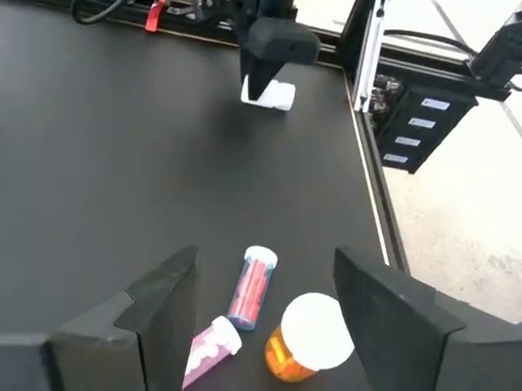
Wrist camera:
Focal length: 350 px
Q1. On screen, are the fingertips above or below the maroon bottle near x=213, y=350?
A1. above

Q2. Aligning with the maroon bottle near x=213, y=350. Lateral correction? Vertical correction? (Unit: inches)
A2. left 1.0; down 4.9

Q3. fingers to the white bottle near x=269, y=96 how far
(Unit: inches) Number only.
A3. 13.7

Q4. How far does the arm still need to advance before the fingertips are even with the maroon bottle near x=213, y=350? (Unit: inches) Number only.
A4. 3.7

